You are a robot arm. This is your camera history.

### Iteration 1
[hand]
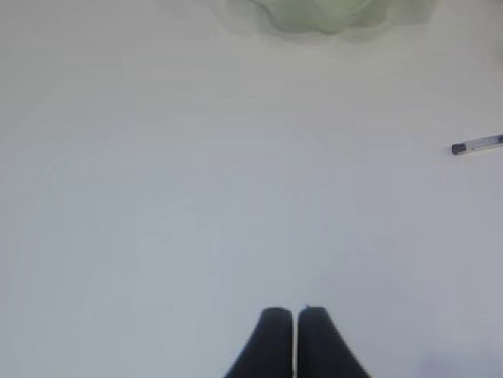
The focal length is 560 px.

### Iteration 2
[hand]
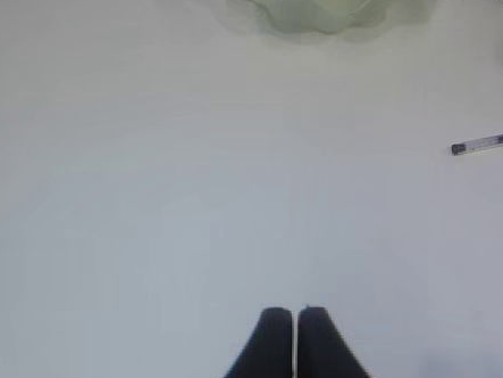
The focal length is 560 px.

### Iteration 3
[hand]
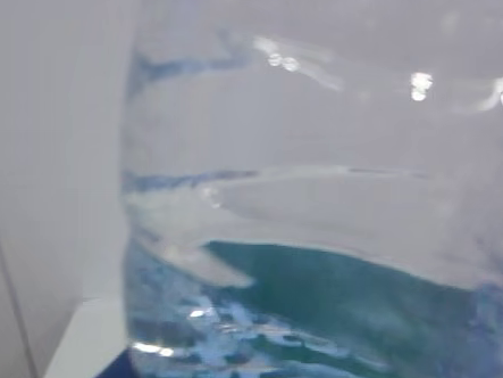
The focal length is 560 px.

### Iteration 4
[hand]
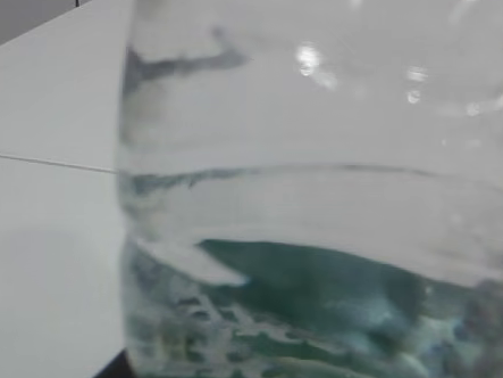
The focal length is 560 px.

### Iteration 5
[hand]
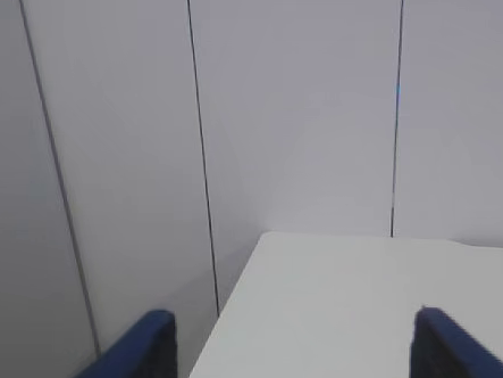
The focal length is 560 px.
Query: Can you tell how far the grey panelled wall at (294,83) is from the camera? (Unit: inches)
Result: 42.5
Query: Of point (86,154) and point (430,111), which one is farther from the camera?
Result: point (86,154)
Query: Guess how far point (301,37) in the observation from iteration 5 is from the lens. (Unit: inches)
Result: 41.1
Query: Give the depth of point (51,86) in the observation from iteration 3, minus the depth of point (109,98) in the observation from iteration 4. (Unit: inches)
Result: 23.9
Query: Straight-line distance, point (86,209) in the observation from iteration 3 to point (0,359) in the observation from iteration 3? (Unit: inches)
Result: 15.7
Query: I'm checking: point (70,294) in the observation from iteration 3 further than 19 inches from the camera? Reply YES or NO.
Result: YES.
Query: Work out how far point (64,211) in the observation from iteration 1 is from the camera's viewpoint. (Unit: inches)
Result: 16.4
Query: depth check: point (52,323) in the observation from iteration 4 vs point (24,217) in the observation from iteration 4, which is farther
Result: point (24,217) in the observation from iteration 4
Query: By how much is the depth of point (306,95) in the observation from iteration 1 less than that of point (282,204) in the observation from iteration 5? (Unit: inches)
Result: 27.5
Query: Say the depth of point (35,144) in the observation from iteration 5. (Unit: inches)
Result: 46.6
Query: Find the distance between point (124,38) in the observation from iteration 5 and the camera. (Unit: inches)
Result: 44.2
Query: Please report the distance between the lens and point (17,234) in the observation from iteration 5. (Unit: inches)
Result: 45.2
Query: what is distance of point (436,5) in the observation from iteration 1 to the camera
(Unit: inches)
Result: 22.5
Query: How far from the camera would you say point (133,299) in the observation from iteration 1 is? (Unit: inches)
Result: 14.6
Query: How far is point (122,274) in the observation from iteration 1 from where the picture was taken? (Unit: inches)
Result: 15.1
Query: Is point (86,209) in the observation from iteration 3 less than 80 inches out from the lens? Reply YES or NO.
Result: YES.
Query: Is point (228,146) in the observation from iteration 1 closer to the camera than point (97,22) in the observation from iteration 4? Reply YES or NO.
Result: YES.
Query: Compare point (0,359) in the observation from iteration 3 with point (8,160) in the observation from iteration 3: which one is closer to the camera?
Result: point (8,160) in the observation from iteration 3
